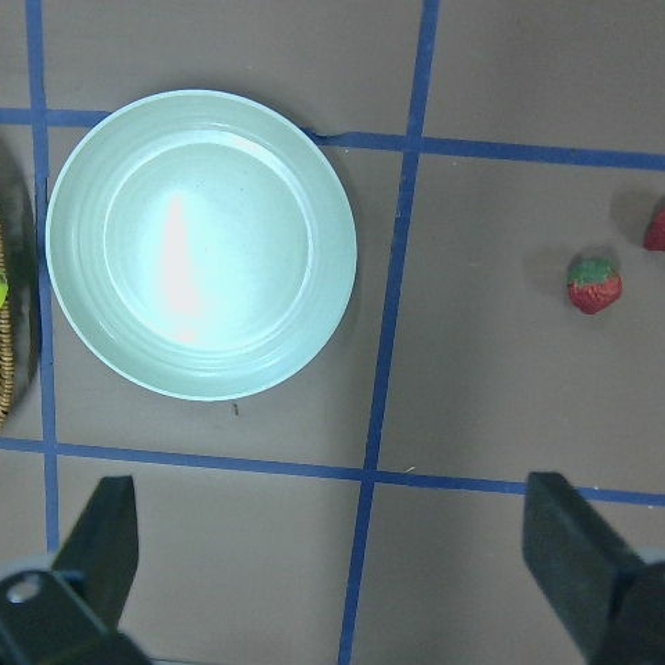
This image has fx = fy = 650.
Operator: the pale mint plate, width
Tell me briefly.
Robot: Maybe 0.20 m.
